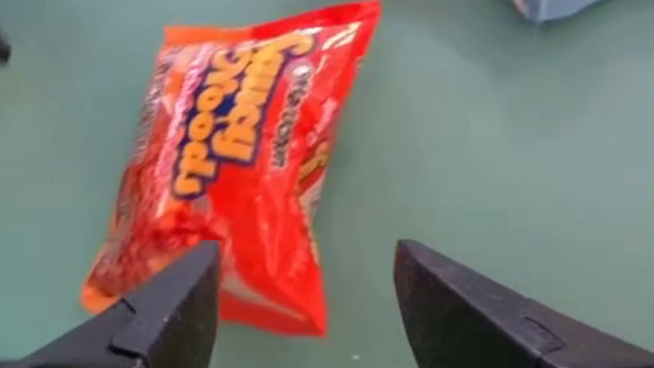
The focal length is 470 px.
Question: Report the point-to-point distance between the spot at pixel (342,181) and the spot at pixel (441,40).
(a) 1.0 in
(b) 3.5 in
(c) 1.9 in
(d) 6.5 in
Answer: (b) 3.5 in

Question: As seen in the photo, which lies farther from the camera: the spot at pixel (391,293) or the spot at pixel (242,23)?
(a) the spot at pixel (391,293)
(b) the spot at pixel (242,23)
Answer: (b) the spot at pixel (242,23)

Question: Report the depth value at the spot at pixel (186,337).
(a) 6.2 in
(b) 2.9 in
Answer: (b) 2.9 in

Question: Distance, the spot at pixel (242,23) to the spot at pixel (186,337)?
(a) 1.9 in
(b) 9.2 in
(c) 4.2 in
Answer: (b) 9.2 in

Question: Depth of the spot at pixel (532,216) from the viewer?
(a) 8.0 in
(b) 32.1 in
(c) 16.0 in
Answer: (a) 8.0 in

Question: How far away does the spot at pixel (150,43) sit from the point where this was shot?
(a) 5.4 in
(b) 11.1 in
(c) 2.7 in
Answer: (b) 11.1 in

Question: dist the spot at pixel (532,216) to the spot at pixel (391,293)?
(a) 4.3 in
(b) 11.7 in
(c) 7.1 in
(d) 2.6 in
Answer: (d) 2.6 in

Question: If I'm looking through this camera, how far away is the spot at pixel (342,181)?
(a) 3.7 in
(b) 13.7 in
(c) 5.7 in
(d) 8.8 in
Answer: (d) 8.8 in

